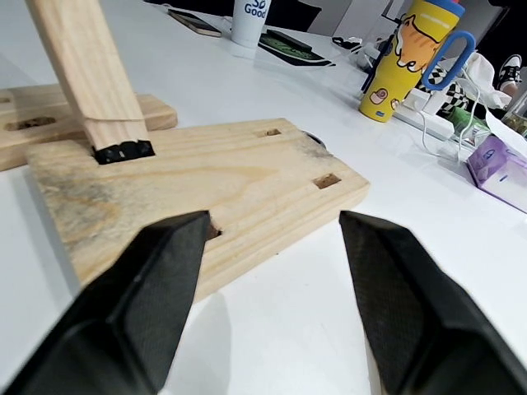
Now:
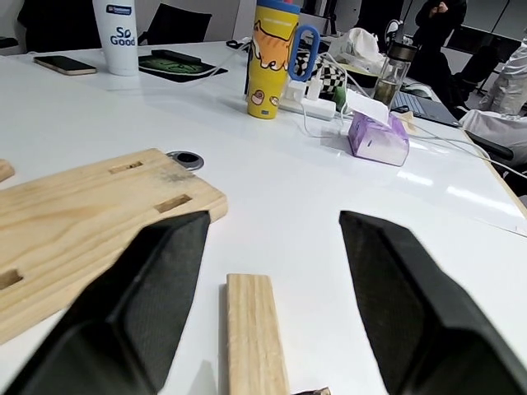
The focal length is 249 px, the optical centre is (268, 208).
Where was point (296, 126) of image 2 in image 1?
[410, 137]
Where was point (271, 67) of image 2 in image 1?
[408, 67]
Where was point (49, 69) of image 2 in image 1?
[181, 24]
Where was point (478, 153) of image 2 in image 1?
out of view
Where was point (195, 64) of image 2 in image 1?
[305, 51]
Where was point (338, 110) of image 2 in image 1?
[456, 132]
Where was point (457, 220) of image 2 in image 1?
out of view
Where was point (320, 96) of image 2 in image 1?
[438, 113]
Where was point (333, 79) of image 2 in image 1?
[456, 98]
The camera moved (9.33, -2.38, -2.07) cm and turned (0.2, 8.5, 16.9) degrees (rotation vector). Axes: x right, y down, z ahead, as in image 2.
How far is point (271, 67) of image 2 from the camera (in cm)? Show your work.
In image 1: (408, 67)
Lens distortion: small
Corrected for the turn = (408, 67) rotated by (-0.2, -8.5, -16.9) degrees = (320, 49)
Shift in x = 320 - 271 = 49 px
Pixels from centre = 320 - 268 = 52 px
Depth = (focal length · move right - pixels from centre · move ahead) / shift = (249 · 9.33 - 52 · (-2.07)) / 49 = (2323.17 - (-107.64)) / 49 = 2430.81 / 49 = 49.6 cm
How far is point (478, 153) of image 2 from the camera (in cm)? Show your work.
In image 1: out of view, so can't triangulate
Depth ≈ 64.2 cm
